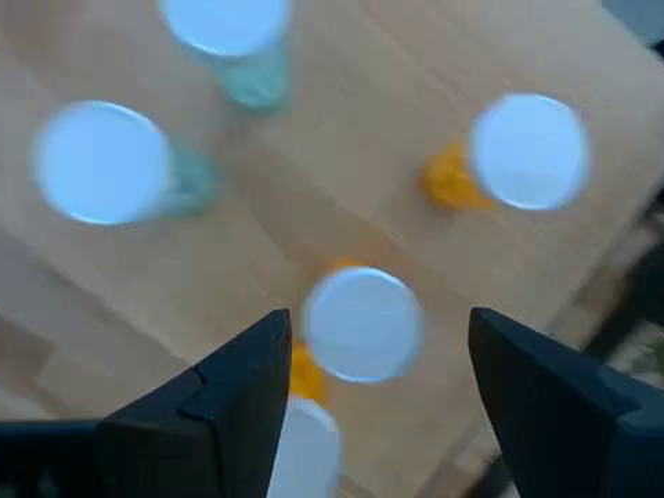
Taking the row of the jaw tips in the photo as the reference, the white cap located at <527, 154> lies above it.
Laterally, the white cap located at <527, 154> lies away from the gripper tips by 0.03 metres right.
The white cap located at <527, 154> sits 0.10 metres from the camera.
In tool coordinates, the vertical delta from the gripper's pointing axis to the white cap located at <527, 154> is 0.04 metres up.
